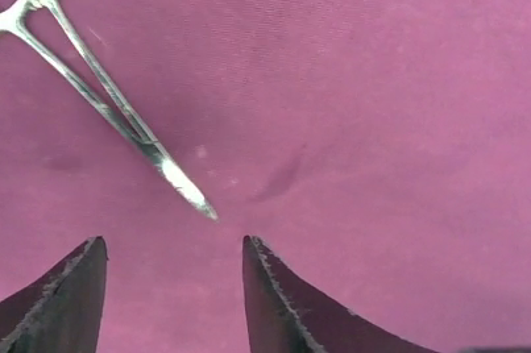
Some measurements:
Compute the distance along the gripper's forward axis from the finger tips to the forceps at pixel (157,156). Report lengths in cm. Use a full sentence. Projected onto the approach axis, the distance from the fingertips to the forceps at pixel (157,156) comes to 3.8 centimetres.
